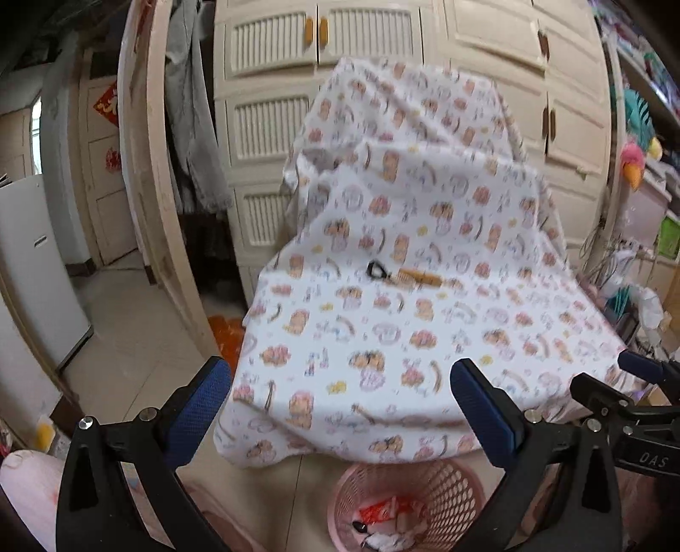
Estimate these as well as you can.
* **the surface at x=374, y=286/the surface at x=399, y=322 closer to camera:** The surface at x=399, y=322
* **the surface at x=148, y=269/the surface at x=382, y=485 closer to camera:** The surface at x=382, y=485
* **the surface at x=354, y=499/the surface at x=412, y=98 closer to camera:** The surface at x=354, y=499
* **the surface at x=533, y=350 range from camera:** 9.9 inches
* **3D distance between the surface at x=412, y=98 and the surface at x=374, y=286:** 16.6 inches
